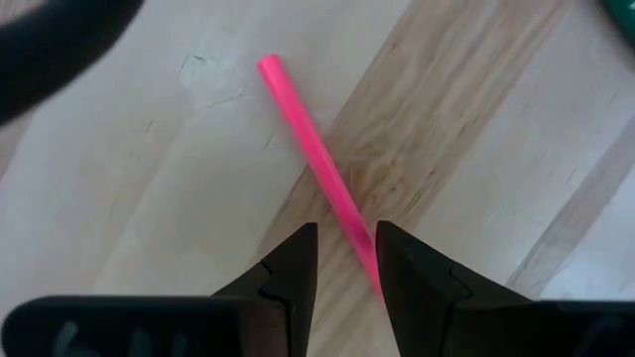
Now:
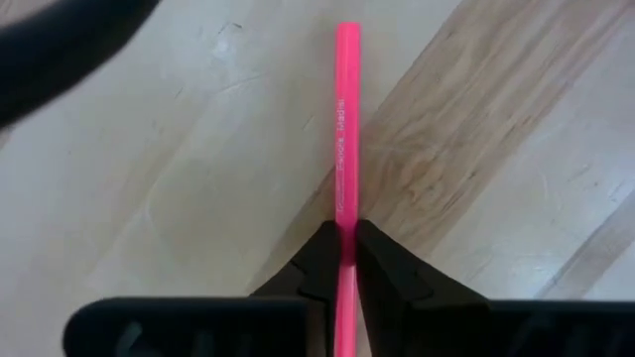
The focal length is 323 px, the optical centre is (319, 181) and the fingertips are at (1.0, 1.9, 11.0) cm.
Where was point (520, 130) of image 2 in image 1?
[472, 127]
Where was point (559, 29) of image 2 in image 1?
[499, 27]
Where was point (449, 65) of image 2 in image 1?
[398, 73]
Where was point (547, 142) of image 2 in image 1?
[499, 137]
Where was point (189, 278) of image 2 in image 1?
[182, 281]
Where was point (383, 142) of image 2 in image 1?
[341, 152]
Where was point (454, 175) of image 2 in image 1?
[414, 175]
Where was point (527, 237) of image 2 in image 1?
[491, 228]
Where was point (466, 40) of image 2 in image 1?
[411, 48]
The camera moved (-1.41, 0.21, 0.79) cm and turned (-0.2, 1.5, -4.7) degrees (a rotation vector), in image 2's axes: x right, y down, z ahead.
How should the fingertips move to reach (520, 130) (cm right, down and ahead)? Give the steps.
Match in image 1: (472, 127)
Lens distortion: small
Corrected for the turn = (472, 127) rotated by (0.2, -1.5, 4.7) degrees = (466, 139)
Shift in x = 466 - 520 = -54 px
Pixels from centre = 466 - 319 = 147 px
Depth = (focal length * move right - pixels from centre * move ahead) / shift = (323 * (-1.41) - 147 * 0.79) / (-54) = (-455.43 - 116.13) / (-54) = -571.56 / (-54) = 10.6 cm
Right of the camera = (x - centre x) * depth / focal length = (520 - 319) * 10.6 / 323 = 6.6 cm
Down from the camera = (y - centre y) * depth / focal length = (130 - 181) * 10.6 / 323 = -1.7 cm
From the fingertips = (right, down, depth) - fingertips = (6.6, -1.7, 10.6) - (1.0, 1.9, 11.0) = (5.6, -3.6, -0.4) cm
Would the fingertips close on that exact spot? no
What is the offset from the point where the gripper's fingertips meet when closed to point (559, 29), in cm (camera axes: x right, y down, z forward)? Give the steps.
Match in image 1: (499, 27)
Lens distortion: small
Corrected for the turn = (499, 27) rotated by (0.2, -1.5, 4.7) degrees = (500, 43)
Shift in x = 500 - 559 = -59 px
Pixels from centre = 500 - 319 = 181 px
Depth = (focal length * move right - pixels from centre * move ahead) / shift = (323 * (-1.41) - 181 * 0.79) / (-59) = (-455.43 - 142.99) / (-59) = -598.42 / (-59) = 10.1 cm
Right of the camera = (x - centre x) * depth / focal length = (559 - 319) * 10.1 / 323 = 7.5 cm
Down from the camera = (y - centre y) * depth / focal length = (29 - 181) * 10.1 / 323 = -4.8 cm
From the fingertips = (right, down, depth) - fingertips = (7.5, -4.8, 10.1) - (1.0, 1.9, 11.0) = (6.5, -6.7, -0.9) cm
Would the fingertips close on that exact spot? no
